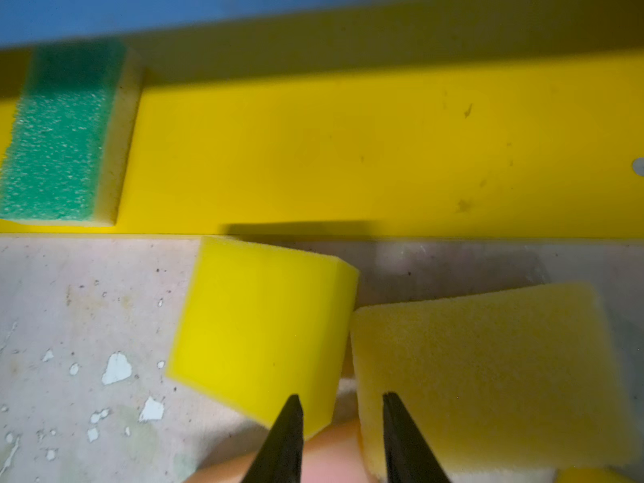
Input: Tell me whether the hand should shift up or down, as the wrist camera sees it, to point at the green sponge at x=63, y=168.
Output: Up.
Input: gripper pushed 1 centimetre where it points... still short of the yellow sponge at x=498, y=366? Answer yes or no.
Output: Yes.
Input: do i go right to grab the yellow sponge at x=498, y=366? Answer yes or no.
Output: Yes.
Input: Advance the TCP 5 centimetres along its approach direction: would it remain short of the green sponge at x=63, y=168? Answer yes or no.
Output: Yes.
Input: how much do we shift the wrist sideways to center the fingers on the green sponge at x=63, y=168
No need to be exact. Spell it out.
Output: Left: seventeen centimetres.
